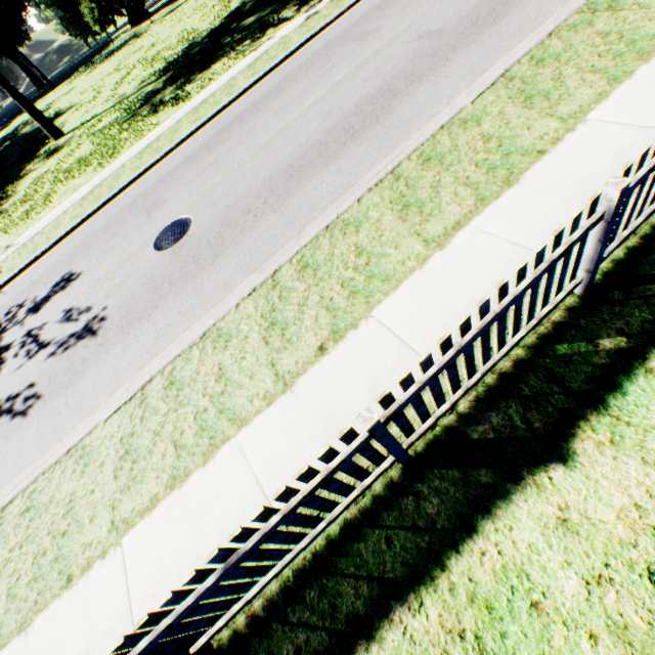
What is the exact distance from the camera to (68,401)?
593cm

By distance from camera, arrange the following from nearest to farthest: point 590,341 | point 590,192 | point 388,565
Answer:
point 388,565
point 590,341
point 590,192

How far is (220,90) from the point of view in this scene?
12.5 metres

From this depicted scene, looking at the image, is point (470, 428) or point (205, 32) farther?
point (205, 32)

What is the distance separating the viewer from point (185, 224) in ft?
25.6

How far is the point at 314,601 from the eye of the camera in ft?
9.45

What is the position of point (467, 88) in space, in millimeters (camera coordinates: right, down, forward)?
(2643, -4521, 6195)

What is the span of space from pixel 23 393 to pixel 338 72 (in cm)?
1092

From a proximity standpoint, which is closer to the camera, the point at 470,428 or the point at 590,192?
the point at 470,428

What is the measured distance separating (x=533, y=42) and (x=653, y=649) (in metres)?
8.32

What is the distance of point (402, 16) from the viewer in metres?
9.37

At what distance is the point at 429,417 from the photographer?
3004 millimetres

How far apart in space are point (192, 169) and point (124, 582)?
9669 millimetres

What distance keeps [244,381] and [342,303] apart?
5.53 feet

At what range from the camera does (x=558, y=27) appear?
5.87m

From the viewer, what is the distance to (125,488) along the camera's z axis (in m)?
4.22

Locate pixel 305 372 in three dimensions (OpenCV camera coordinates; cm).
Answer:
(-27, 56, 409)

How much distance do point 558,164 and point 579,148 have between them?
1.10 ft

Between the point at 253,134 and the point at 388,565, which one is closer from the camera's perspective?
the point at 388,565

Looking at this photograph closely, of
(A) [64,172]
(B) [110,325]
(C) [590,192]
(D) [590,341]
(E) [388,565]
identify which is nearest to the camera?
(E) [388,565]

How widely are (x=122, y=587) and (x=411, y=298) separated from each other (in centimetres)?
458

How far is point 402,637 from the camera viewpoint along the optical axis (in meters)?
2.54

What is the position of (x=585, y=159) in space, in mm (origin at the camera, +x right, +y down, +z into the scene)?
(3249, -2116, 4117)
